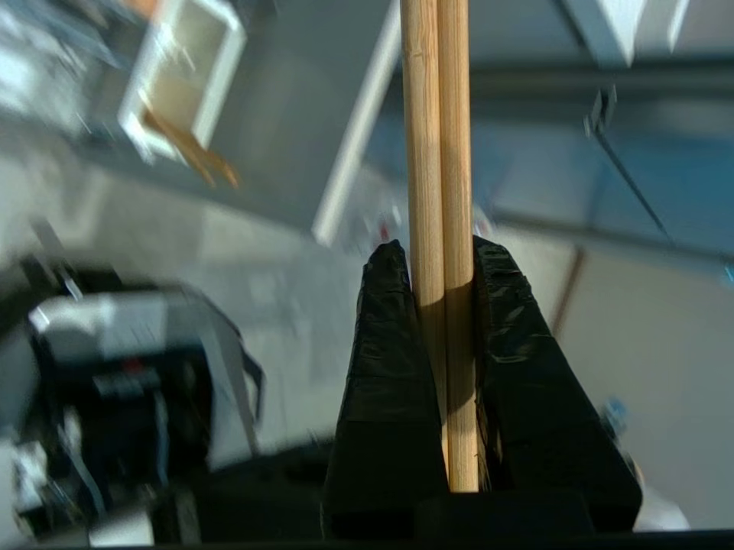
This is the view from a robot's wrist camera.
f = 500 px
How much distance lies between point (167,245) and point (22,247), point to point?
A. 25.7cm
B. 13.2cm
A

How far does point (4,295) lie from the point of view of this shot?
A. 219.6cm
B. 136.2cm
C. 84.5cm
C

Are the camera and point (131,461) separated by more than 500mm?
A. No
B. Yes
B

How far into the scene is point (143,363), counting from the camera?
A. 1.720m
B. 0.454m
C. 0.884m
C

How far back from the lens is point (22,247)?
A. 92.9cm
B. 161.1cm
A

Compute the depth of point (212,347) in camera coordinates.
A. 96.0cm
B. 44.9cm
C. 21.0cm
A

